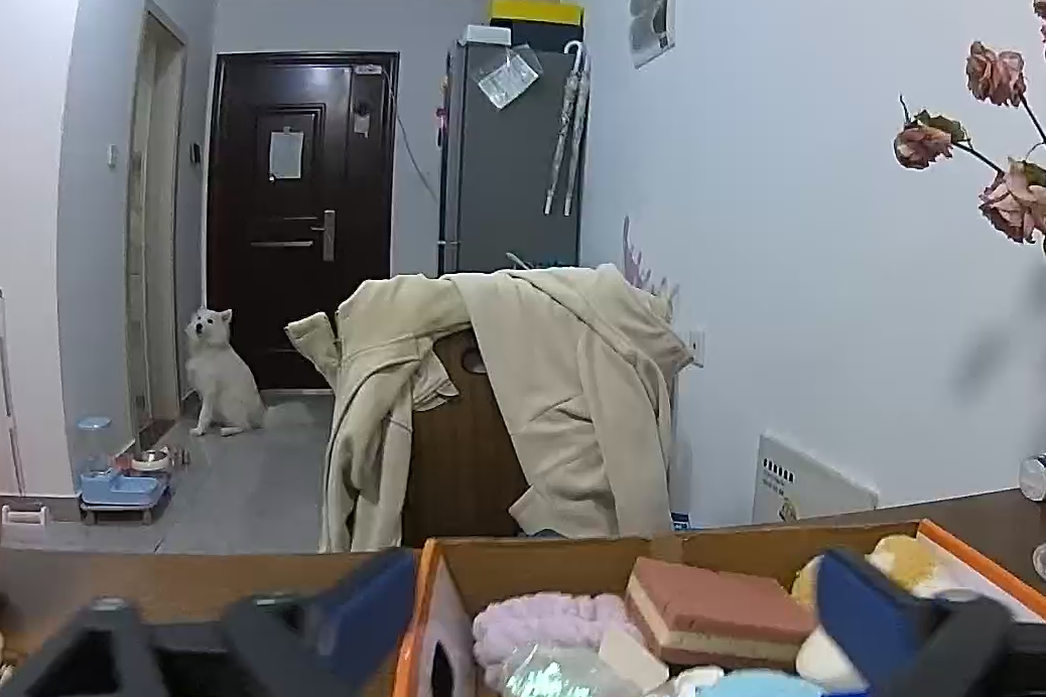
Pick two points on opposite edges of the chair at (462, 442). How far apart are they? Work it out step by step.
Real size ≈ 14.7 cm
Opposite edges: (413, 436), (512, 448)
Size in the image = √((512 − 413)² + (448 − 436)²) = 100 px
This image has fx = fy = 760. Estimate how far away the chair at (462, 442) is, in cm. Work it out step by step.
Distance = focal length × real size ÷ size in the image = 760 × 14.7 ÷ 100 = 111.7 cm
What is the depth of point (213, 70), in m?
3.890
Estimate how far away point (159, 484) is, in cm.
237.9
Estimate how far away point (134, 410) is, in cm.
297.8
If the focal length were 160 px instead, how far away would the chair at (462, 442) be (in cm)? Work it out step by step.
Distance = focal length × real size ÷ size in the image = 160 × 14.7 ÷ 100 = 23.5 cm
